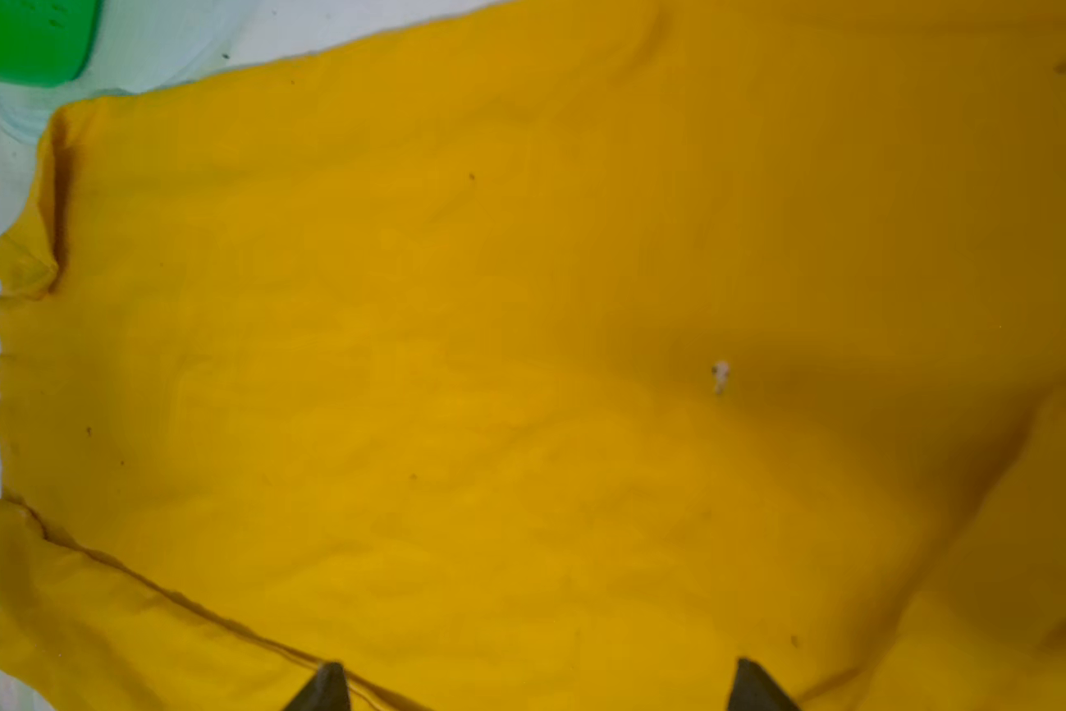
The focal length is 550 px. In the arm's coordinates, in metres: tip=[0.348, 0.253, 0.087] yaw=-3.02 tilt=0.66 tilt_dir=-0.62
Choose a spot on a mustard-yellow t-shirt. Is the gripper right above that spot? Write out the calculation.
Mustard-yellow t-shirt: at (551, 339)
Where the gripper would land: (655, 557)
Error right in the image ≈ -0.032 m
Error up in the image ≈ 0.057 m
Image right, in the arm's axes = (cos(yaw), sin(yaw)) = (cos(-3.02), sin(-3.02)) = (-0.993, -0.121)
Image up, in the arm's axes = (-sin(yaw), cos(yaw)) = (0.121, -0.993)
Move = error right * image right + error up * image up = -0.032 * (-0.993, -0.121) + 0.057 * (0.121, -0.993) = (0.039, -0.053) m
Goal = tip + move = (0.348, 0.253) + (0.039, -0.053) = (0.387, 0.200) m
Length of the move = sqrt(0.039^2 + (-0.053)^2) = 0.066 m
Lined up (within 0.02 m)? 0.066 >= 0.02, so no
